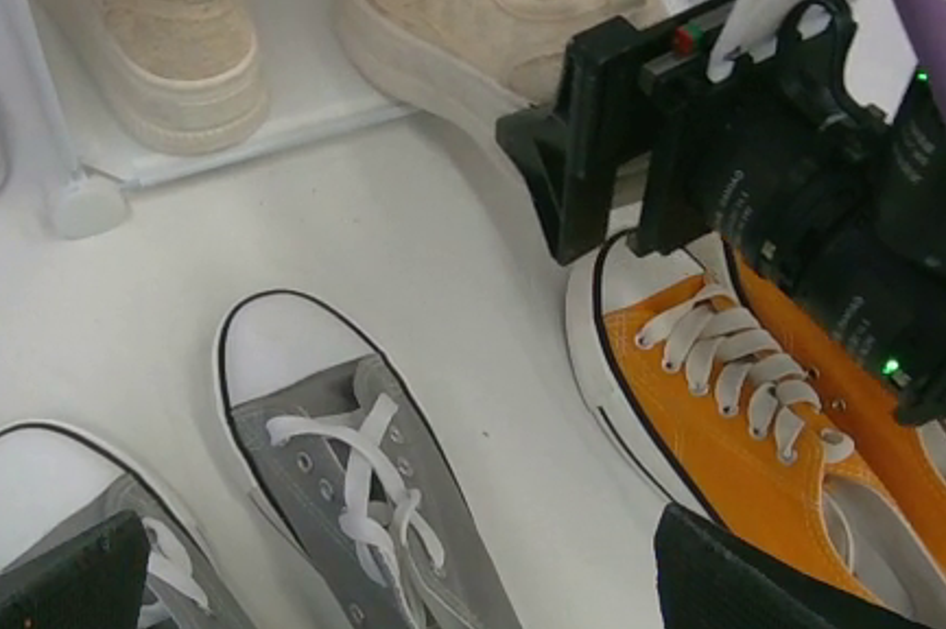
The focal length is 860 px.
After a 180-degree roll of the camera about its lens axis, is the sneaker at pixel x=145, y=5 pictured to the left or right of the cream fabric shoe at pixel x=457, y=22? Right.
If the sneaker is to end up where the cream fabric shoe is now, must it go left or right in the camera view? Right.
